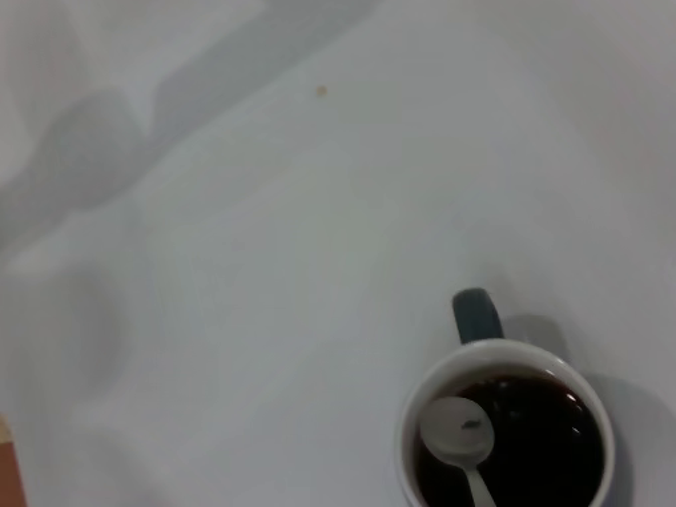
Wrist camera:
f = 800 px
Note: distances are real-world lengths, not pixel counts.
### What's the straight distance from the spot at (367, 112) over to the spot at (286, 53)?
83 millimetres

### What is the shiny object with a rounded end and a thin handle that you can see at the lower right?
A spoon

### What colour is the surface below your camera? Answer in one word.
White

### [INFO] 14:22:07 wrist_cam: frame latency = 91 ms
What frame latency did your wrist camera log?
91 ms

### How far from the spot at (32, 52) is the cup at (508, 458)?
489 millimetres

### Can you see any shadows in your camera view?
Yes, there are shadows.

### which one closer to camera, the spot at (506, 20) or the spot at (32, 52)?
the spot at (506, 20)

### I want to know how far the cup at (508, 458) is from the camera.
323 millimetres

